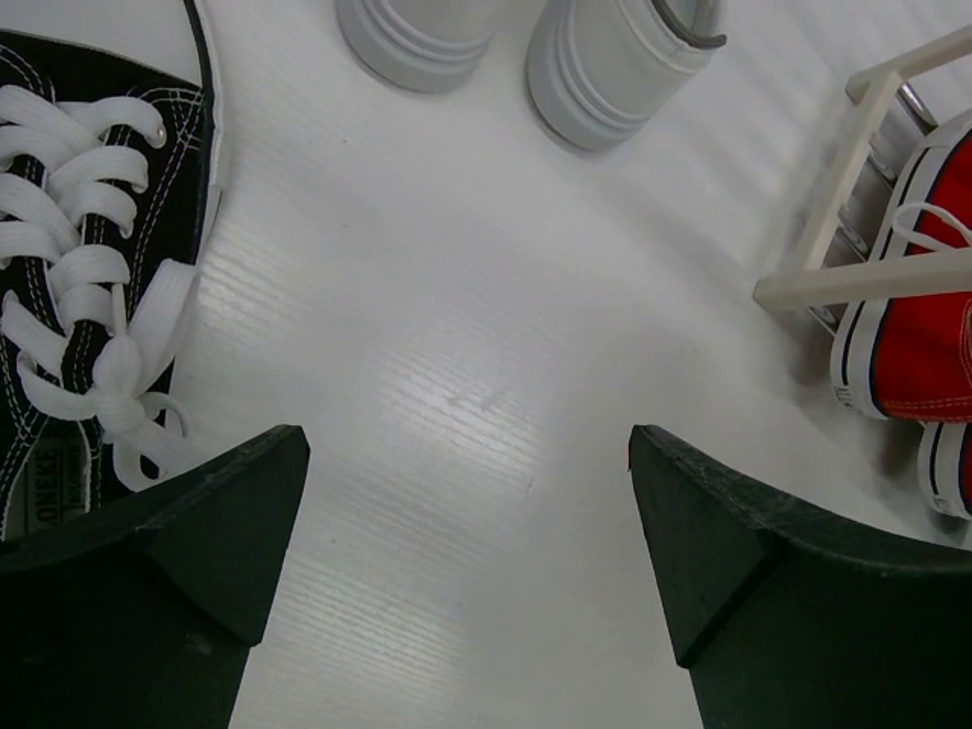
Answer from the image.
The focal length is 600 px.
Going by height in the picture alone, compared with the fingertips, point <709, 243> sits higher.
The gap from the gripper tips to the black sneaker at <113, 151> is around 5.3 inches.
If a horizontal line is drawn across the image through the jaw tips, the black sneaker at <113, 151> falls above it.
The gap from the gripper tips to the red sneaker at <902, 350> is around 11.7 inches.
